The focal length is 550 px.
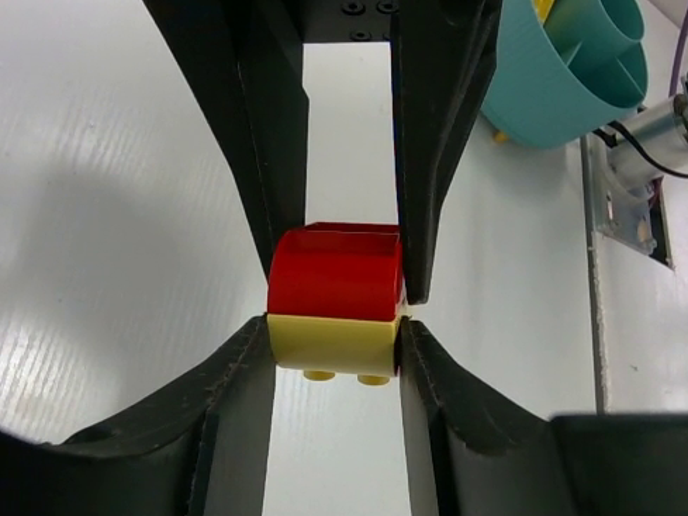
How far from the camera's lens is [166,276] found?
28.8cm

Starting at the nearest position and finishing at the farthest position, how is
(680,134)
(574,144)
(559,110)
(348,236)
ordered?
1. (348,236)
2. (559,110)
3. (680,134)
4. (574,144)

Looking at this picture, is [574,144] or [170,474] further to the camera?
[574,144]

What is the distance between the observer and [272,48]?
0.137 m

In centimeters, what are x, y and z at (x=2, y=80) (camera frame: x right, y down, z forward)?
(-16.7, -8.7, 27.4)

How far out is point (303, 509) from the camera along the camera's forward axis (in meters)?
0.290

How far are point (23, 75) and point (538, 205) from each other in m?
0.388

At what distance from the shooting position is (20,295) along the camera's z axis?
25.1cm

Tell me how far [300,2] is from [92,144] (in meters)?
0.180

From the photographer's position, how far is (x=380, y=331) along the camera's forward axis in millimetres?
134

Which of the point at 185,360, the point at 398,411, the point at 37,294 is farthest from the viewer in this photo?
the point at 398,411

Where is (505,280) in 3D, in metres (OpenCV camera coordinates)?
(0.126, 0.018, 0.426)

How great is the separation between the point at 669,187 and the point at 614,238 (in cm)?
15.7

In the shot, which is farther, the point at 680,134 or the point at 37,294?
the point at 680,134

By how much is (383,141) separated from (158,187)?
0.552 ft

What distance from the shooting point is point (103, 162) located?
0.945ft

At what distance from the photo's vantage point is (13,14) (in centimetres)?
28.5

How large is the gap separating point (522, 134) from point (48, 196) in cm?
34.7

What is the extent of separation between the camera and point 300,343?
0.139m

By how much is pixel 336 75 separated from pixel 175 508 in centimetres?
36.4

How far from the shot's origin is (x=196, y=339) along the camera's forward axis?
28.7 cm

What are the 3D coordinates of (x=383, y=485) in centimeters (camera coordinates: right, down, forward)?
(2.3, 13.3, 31.9)

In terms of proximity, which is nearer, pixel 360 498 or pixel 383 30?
pixel 383 30
